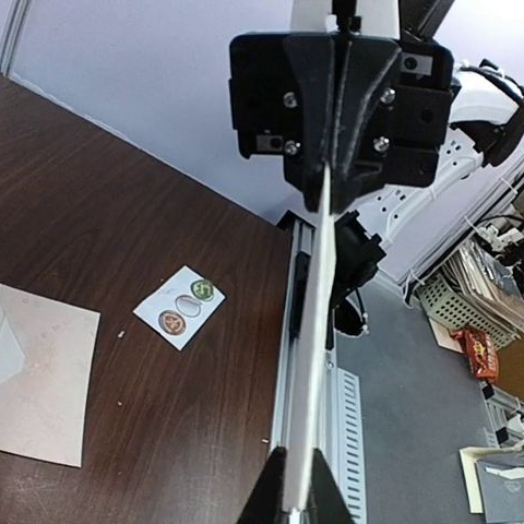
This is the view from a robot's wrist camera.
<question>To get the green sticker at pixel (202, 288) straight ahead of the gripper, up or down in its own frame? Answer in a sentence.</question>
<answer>The gripper should go down.</answer>
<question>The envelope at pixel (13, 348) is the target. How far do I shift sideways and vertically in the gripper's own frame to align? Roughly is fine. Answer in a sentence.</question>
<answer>The gripper should go 10 inches left and 3 inches down.</answer>
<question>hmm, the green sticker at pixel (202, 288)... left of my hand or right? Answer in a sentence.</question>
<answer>That's left.</answer>
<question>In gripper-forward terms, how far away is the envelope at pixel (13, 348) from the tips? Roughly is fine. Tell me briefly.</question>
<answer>Approximately 6 inches.</answer>
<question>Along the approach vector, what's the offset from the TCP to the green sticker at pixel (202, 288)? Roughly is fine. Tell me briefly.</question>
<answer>Still 13 inches.</answer>
